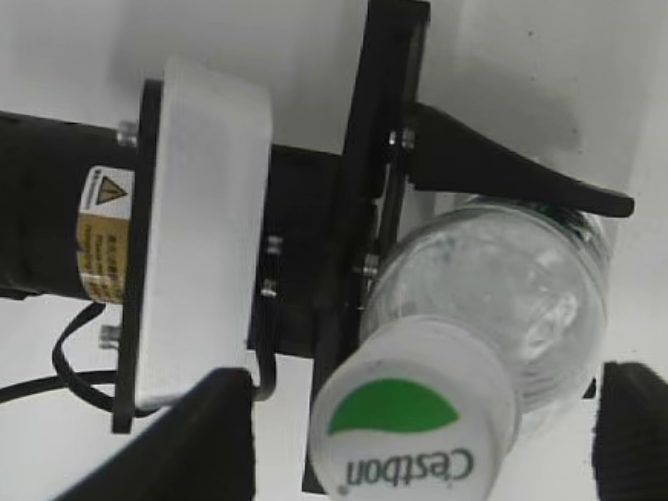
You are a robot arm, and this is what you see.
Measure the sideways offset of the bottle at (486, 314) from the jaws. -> 1.3 centimeters to the right.
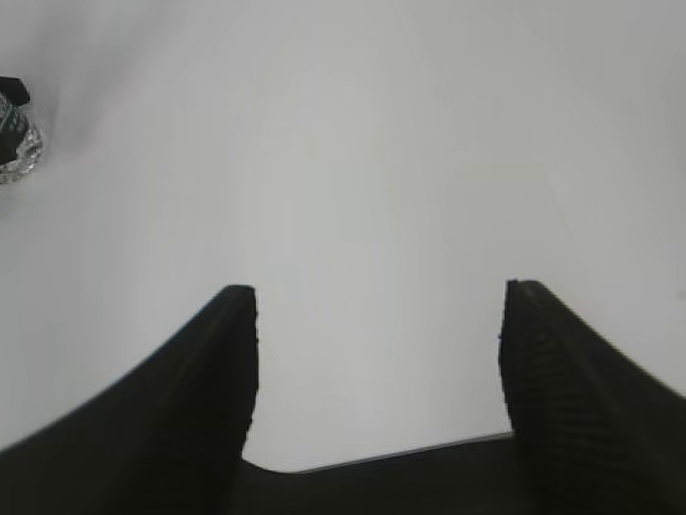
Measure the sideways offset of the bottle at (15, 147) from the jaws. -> 26.9 centimeters to the left.
